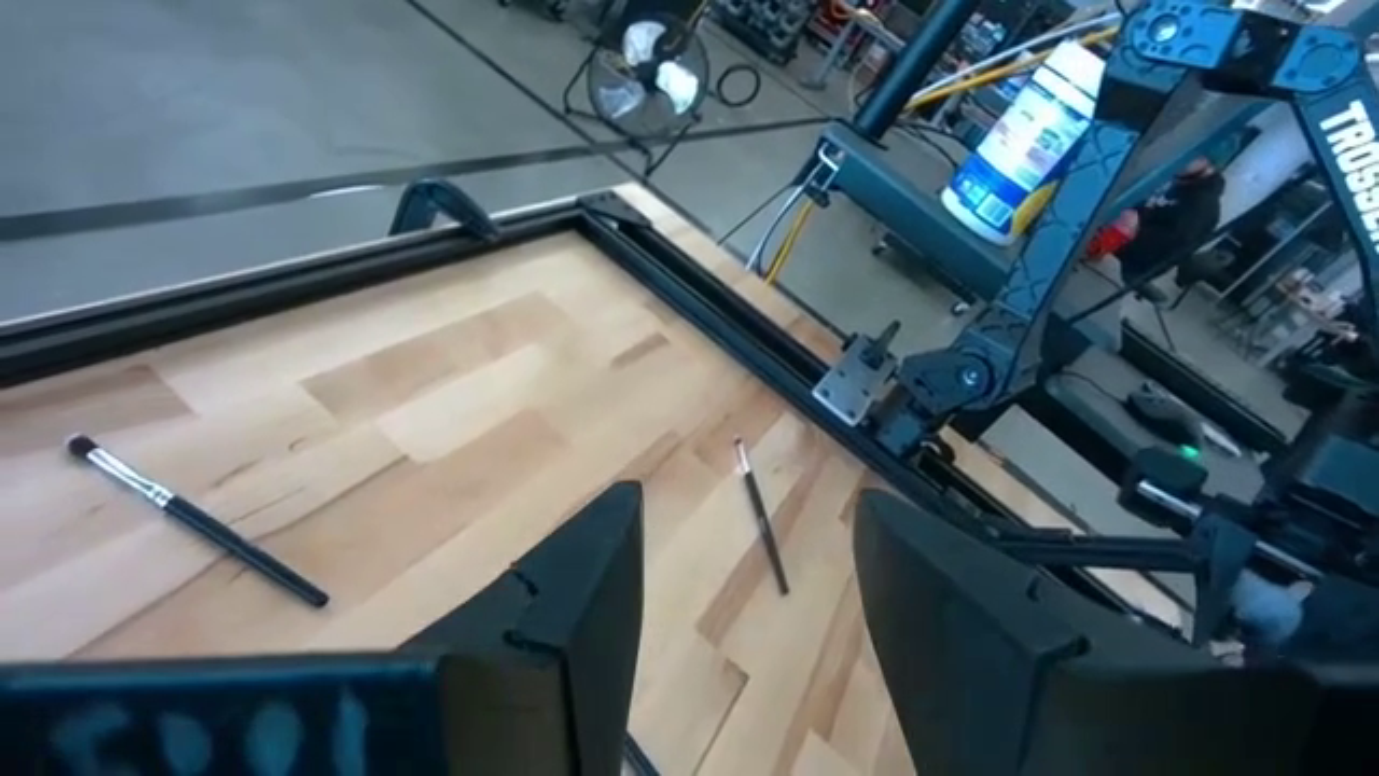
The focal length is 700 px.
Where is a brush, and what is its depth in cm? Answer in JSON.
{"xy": [199, 514], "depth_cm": 31.4}
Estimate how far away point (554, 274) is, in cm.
60.6
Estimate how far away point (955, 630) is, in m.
0.074
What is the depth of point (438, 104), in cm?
262.7
